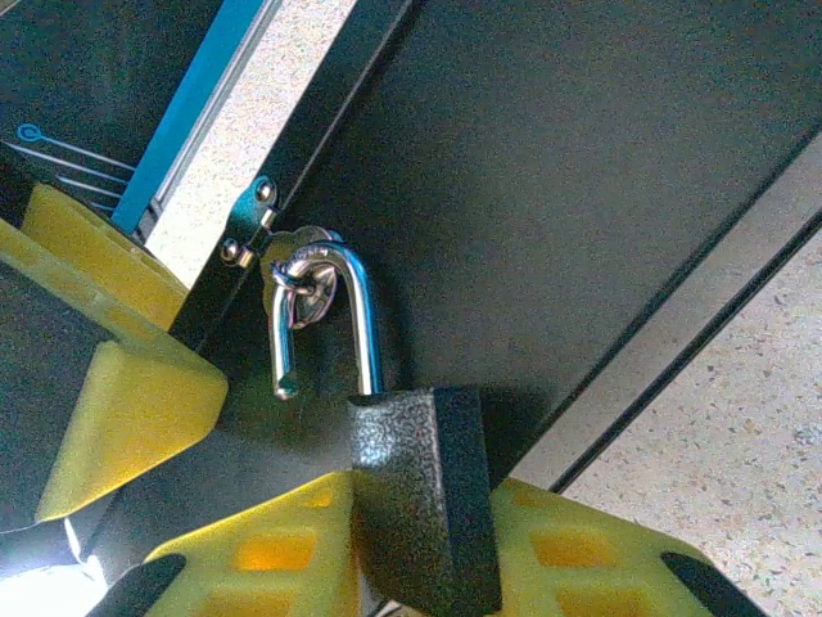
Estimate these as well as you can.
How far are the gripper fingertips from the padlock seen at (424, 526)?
~2.7 centimetres.
